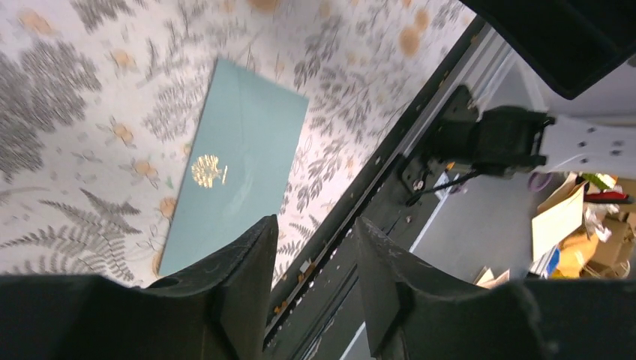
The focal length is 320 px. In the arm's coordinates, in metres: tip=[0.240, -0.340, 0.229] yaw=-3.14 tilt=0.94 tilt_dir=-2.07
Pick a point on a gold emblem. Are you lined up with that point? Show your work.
Gold emblem: at (208, 170)
Where the gripper would land if lowered vertically: (204, 186)
Gap right in the image ≈ 0.004 m
Gap up in the image ≈ 0.016 m
Image right, in the arm's axes = (cos(yaw), sin(yaw)) = (cos(-3.14), sin(-3.14)) = (-1.000, -0.002)
Image up, in the arm's axes = (-sin(yaw), cos(yaw)) = (0.002, -1.000)
Move = gap right × image right + gap up × image up = 0.004 × (-1.000, -0.002) + 0.016 × (0.002, -1.000) = (-0.004, -0.016) m
Target = tip + move = (0.240, -0.340) + (-0.004, -0.016) = (0.236, -0.356) m
Distance to move = √((-0.004)² + (-0.016)²) = 0.016 m
Lined up (within 0.02 m)? 0.016 < 0.02, so yes
